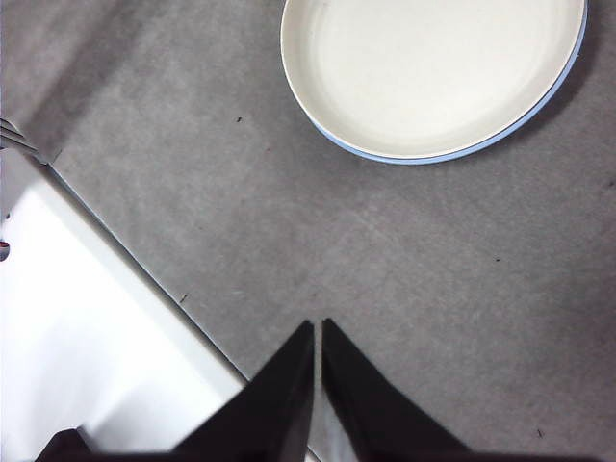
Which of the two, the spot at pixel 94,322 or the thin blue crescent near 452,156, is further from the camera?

The more distant is the spot at pixel 94,322.

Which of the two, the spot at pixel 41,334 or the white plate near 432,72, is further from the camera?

The more distant is the spot at pixel 41,334.

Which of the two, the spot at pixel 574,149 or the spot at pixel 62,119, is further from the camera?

The more distant is the spot at pixel 62,119.

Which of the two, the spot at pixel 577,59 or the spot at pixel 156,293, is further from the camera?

The more distant is the spot at pixel 156,293.

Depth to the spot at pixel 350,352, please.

The camera is 10.0 cm from the spot at pixel 350,352.

